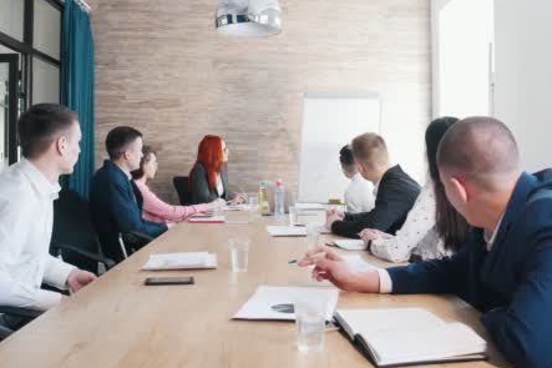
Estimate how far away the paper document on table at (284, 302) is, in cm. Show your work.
Opposite edges: (242, 304), (336, 306)
True size ≈ 24.1 cm
Apparent size = sqrt((336 - 242)^2 + (306 - 304)^2) = 94 px
Focal length ≈ 520 px
Depth = focal length * true size / apparent size = 520 * 24.1 / 94 = 133.3 cm
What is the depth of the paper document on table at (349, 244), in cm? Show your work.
Opposite edges: (327, 243), (366, 244)
True size ≈ 17.7 cm
Apparent size = sqrt((366 - 327)^2 + (244 - 243)^2) = 39 px
Depth = focal length * true size / apparent size = 520 * 17.7 / 39 = 236.0 cm
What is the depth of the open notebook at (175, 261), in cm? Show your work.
Opposite edges: (145, 262), (217, 260)
True size ≈ 25.6 cm
Apparent size = sqrt((217 - 145)^2 + (262 - 260)^2) = 72 px
Depth = focal length * true size / apparent size = 520 * 25.6 / 72 = 184.9 cm
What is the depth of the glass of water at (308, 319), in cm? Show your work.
Opposite edges: (306, 294), (310, 351)
True size ≈ 11.1 cm
Apparent size = sqrt((310 - 306)^2 + (351 - 294)^2) = 57 px
Depth = focal length * true size / apparent size = 520 * 11.1 / 57 = 101.3 cm
